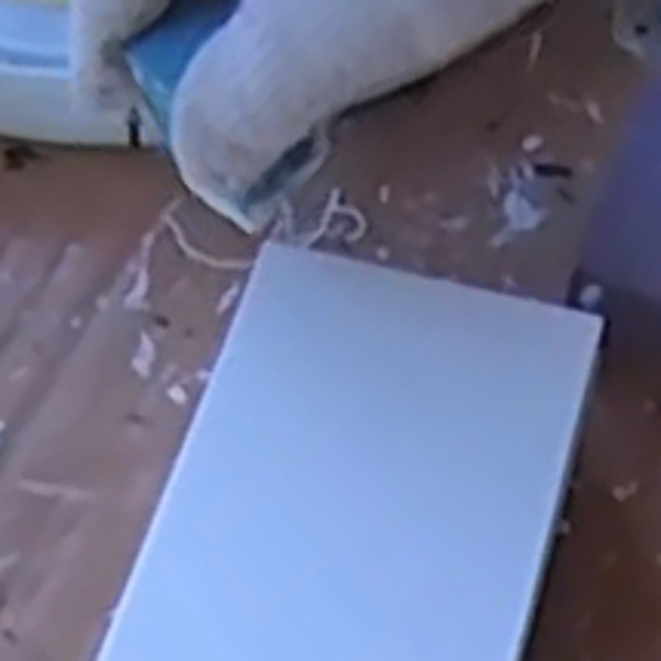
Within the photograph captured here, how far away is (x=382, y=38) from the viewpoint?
354 millimetres

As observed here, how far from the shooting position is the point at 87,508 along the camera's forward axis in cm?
42.5

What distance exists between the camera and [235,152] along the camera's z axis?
37.9cm

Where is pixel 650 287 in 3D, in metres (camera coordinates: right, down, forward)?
(0.078, -0.010, 0.439)

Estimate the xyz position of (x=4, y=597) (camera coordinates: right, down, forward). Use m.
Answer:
(-0.078, 0.064, 0.413)

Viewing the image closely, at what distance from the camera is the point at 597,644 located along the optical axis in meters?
0.408

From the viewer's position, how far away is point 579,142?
497 millimetres

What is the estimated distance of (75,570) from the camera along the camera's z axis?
0.417 m

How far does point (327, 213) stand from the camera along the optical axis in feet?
1.578

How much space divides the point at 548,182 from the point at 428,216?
0.035 m

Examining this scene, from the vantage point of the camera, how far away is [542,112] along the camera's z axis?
1.658ft

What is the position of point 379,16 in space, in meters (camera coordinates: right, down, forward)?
(0.009, -0.062, 0.350)

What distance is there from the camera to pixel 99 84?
0.398 m
